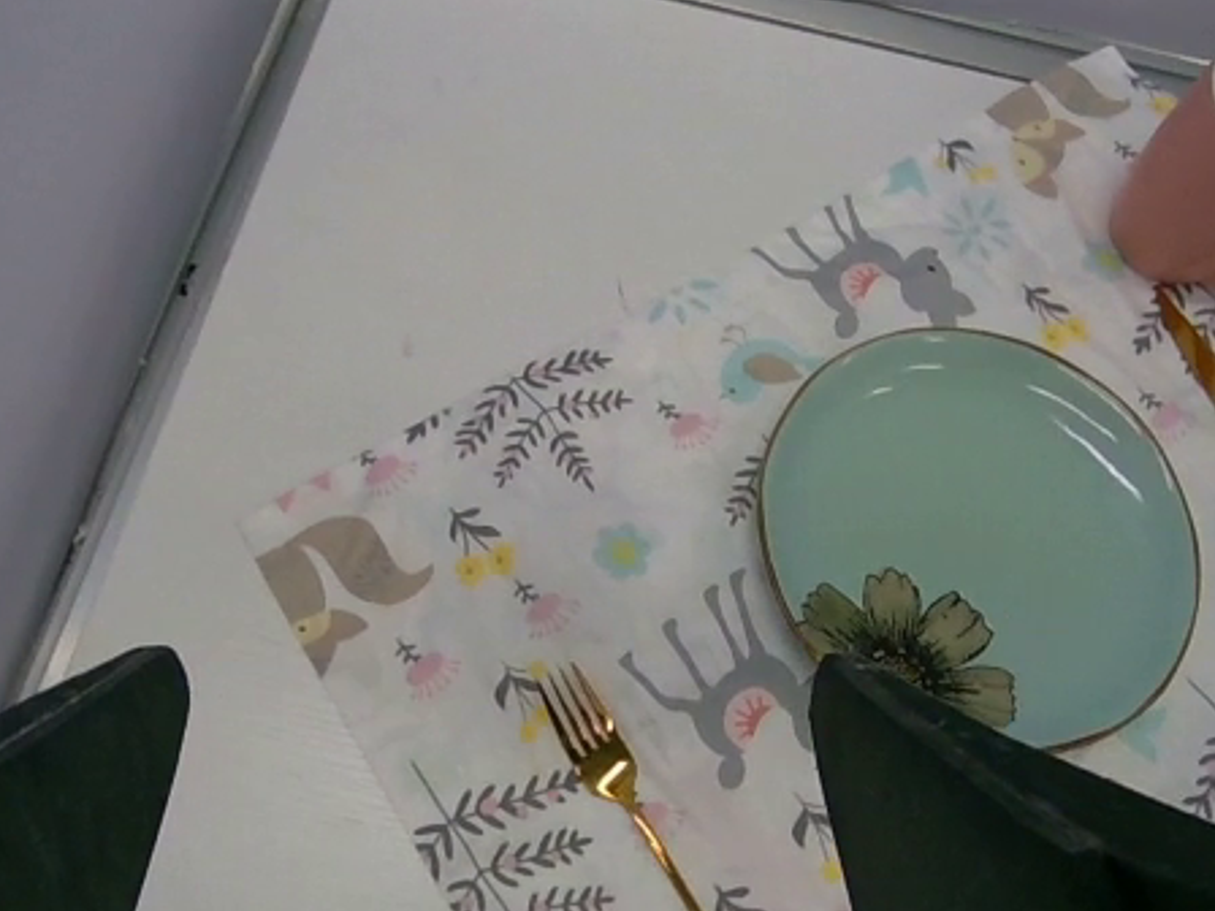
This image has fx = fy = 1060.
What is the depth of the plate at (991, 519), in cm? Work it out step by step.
Actual size ~ 19.6 cm
Opposite edges: (776, 434), (1194, 616)
Size in the image = sqrt((1194 - 776)**2 + (616 - 434)**2) = 456 px
Depth = focal length * actual size / size in the image = 1060 * 19.6 / 456 = 45.6 cm
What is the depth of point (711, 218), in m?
0.534
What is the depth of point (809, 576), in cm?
46.7
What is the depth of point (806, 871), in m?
0.432
